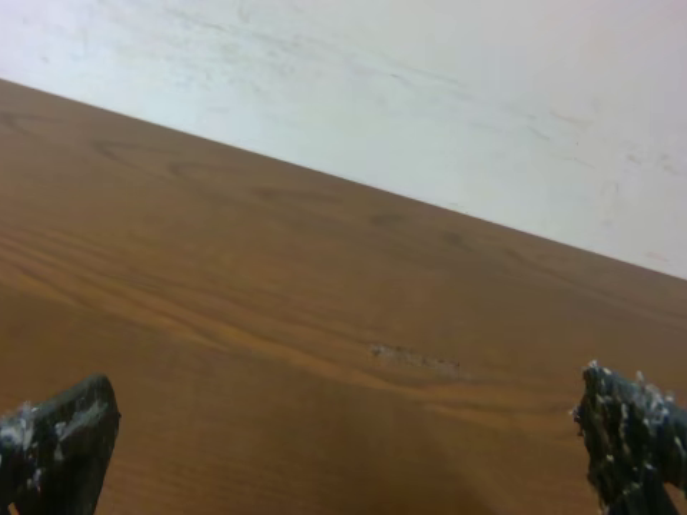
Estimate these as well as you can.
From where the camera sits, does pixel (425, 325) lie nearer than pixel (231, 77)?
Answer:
Yes.
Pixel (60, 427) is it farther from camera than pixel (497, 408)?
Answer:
No.
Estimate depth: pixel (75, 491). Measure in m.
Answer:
Approximately 0.08 m.
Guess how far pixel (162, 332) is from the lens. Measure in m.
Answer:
Approximately 0.32 m.
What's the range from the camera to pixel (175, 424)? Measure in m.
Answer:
Approximately 0.27 m.
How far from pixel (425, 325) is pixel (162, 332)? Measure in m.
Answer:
Approximately 0.21 m.
